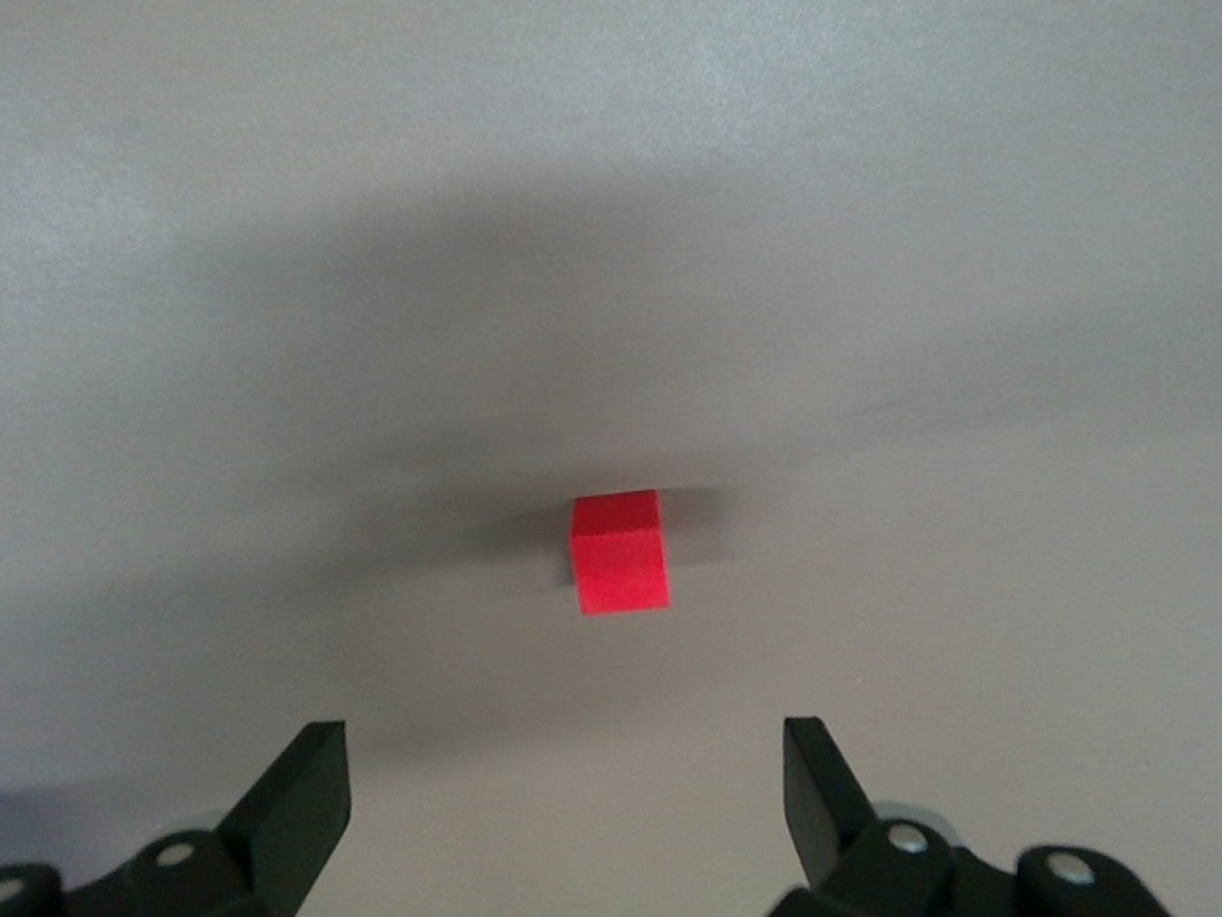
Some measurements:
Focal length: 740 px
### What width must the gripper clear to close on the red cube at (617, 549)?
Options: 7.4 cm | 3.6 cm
3.6 cm

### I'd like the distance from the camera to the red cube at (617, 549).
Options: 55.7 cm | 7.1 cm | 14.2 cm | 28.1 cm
28.1 cm

